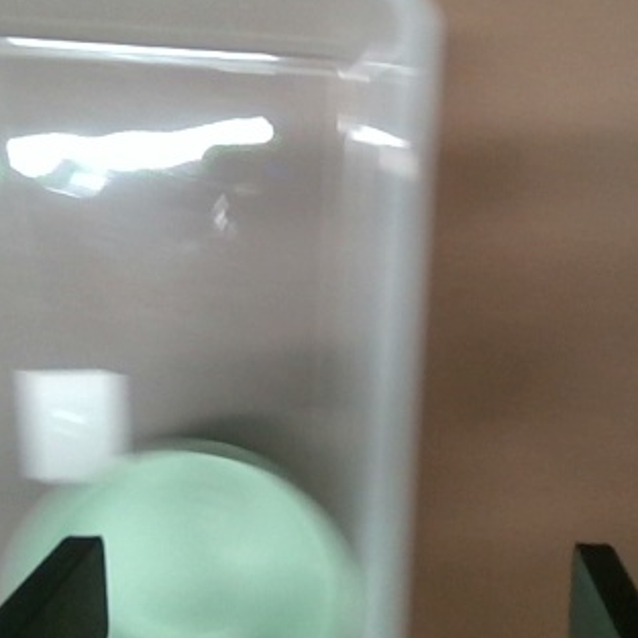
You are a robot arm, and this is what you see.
> Is the small white label wider than 0.03 meters in width? Reply YES or NO.
YES.
> Tell me whether the small white label is left or right of the mint green bowl at (192, 604) in the image.
left
> is the small white label down or up from the mint green bowl at (192, 604) in the photo? one word answer
up
